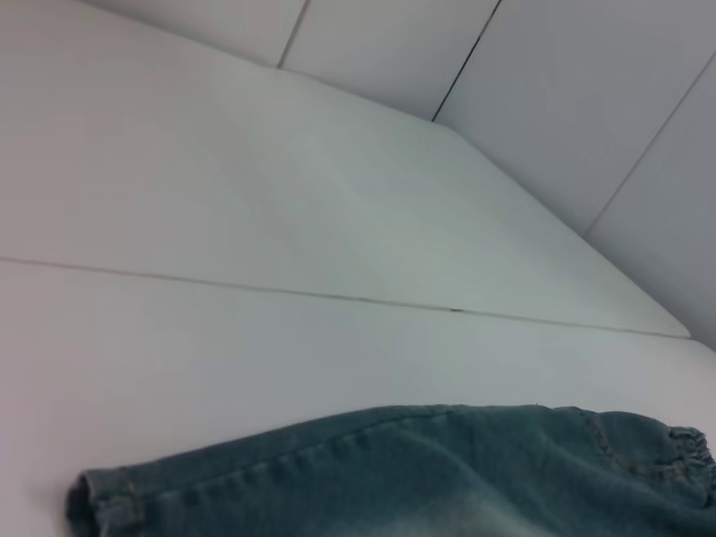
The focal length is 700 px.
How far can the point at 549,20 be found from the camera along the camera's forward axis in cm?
115.0

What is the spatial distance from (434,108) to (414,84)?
3.17 inches

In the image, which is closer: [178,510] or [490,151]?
[178,510]

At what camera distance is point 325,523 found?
33.1 centimetres

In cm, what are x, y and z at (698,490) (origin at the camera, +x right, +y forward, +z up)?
(24.0, 50.0, -15.7)

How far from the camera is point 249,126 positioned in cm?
77.1

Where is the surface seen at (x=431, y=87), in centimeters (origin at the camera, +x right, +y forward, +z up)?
(13.0, 125.0, 32.2)

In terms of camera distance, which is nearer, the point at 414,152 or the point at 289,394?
the point at 289,394

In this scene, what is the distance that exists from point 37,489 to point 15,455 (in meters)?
0.019

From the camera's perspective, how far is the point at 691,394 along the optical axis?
71.3 cm

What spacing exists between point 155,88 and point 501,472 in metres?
0.528

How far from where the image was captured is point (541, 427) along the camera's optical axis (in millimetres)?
478

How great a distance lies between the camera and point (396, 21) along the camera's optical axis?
1.120 metres

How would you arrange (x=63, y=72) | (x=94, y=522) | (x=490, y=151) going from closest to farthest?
(x=94, y=522) → (x=63, y=72) → (x=490, y=151)

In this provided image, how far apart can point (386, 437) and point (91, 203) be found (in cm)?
25.6

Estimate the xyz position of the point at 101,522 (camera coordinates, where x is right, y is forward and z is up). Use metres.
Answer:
(-0.101, 0.274, -0.100)

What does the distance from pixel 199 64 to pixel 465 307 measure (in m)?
0.484

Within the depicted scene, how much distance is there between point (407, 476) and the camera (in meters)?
0.385

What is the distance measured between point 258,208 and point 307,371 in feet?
0.690

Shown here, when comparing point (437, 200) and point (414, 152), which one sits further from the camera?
point (414, 152)

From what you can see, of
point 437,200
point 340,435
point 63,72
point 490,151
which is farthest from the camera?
point 490,151

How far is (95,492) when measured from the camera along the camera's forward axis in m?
0.282

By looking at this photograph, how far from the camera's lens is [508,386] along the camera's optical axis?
54.0 cm
